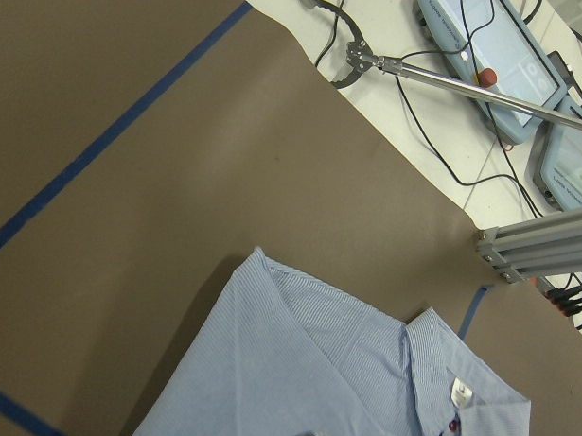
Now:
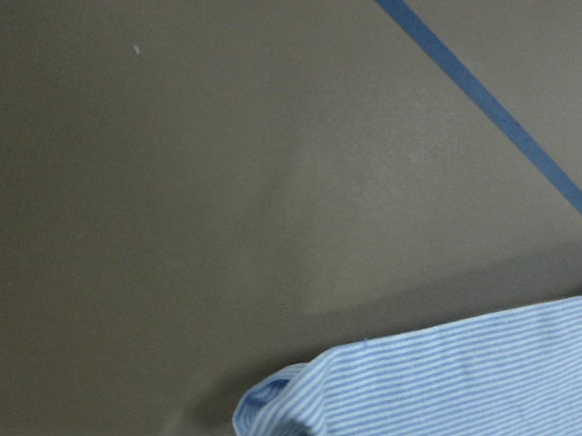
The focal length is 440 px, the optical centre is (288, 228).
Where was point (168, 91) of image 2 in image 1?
out of view
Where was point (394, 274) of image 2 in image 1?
out of view
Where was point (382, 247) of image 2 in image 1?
out of view
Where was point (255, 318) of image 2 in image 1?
out of view
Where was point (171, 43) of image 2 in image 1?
out of view
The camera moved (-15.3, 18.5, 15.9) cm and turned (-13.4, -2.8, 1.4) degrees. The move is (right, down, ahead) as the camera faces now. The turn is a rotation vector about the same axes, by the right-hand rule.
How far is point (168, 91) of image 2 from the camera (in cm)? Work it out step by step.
Same point in image 1: out of view, so can't triangulate
Depth: about 14.8 cm
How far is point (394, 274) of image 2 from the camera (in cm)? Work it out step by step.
Same point in image 1: out of view, so can't triangulate
Depth: about 18.1 cm
